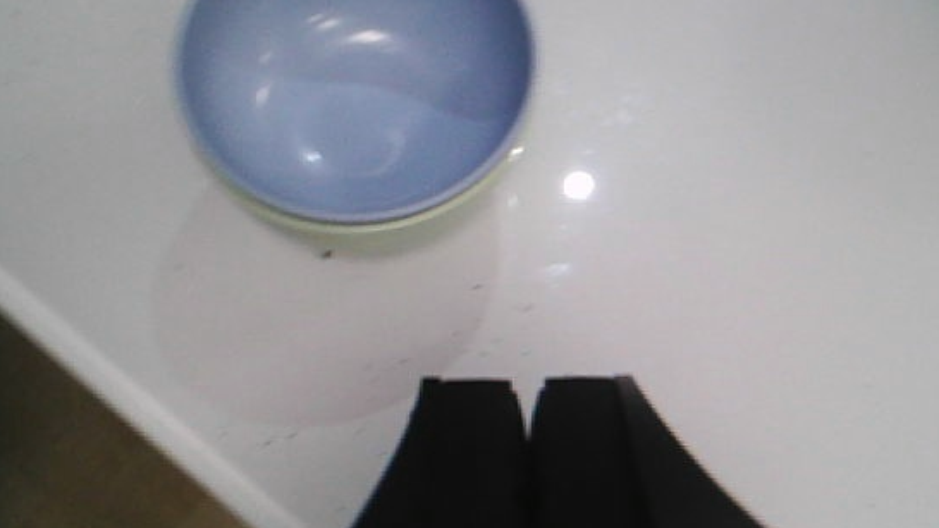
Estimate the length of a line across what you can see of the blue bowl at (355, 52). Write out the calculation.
True size ≈ 13.3 cm
Edge pixels: (177, 67), (532, 67)
Size in the image = 532 − 177 = 355 px
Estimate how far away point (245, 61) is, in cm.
34.7
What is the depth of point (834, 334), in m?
0.355
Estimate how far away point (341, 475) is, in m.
0.314
